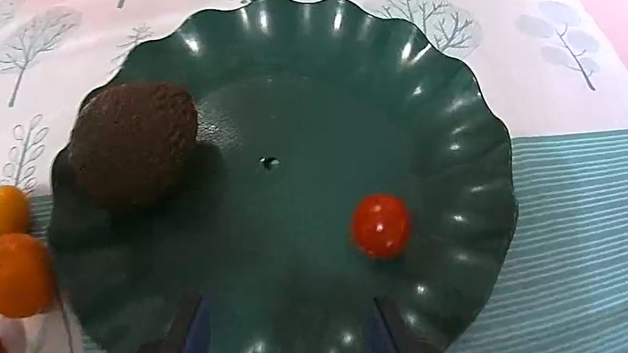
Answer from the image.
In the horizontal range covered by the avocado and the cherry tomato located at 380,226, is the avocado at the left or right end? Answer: left
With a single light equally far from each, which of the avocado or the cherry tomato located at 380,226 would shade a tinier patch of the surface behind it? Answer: the cherry tomato
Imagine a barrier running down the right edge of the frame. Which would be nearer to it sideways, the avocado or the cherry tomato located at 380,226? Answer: the cherry tomato
